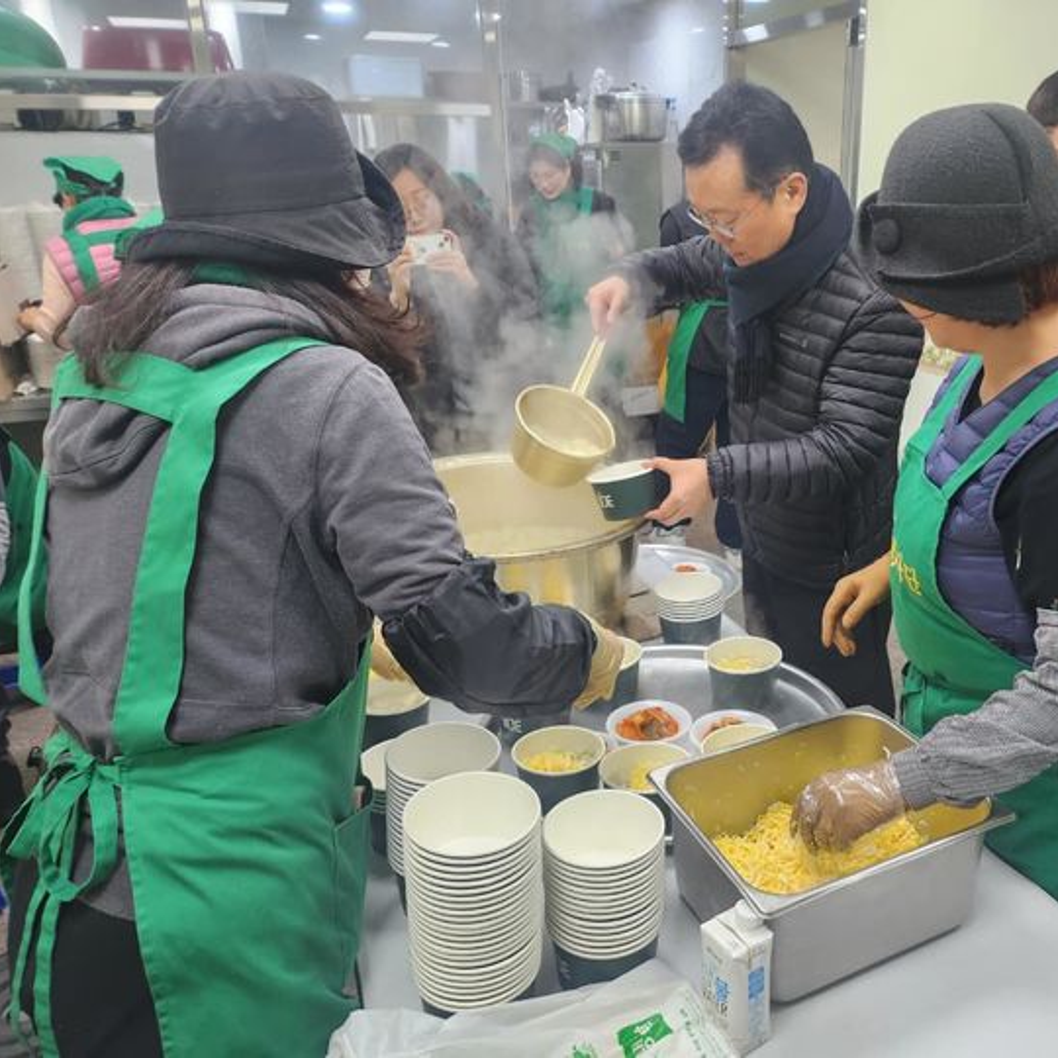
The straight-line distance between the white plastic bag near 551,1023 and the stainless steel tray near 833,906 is 0.3m.
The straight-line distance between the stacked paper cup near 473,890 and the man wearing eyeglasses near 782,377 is 1.2m.
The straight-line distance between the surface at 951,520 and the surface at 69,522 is 0.9m.
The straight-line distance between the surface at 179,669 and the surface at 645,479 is 0.8m.
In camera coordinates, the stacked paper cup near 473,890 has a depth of 1.2m.
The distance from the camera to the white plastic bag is 1.2m.
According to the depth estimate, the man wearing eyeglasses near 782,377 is 2.2m from the camera.
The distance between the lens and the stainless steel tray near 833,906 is 1.2m.
